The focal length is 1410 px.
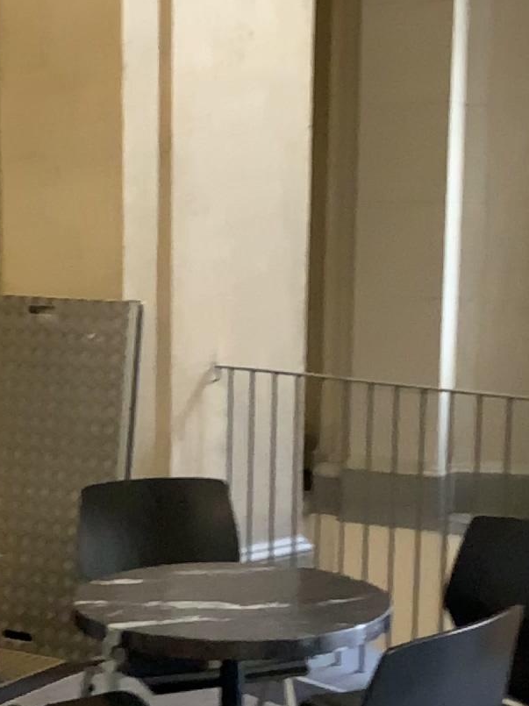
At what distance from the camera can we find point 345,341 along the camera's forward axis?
16.2 feet

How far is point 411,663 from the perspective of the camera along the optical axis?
2.23 m

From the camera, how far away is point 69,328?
487 centimetres

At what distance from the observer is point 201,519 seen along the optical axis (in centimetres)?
365

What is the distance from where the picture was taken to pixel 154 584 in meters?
3.06

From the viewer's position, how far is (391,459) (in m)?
4.60

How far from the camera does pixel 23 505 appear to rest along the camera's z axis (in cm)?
490
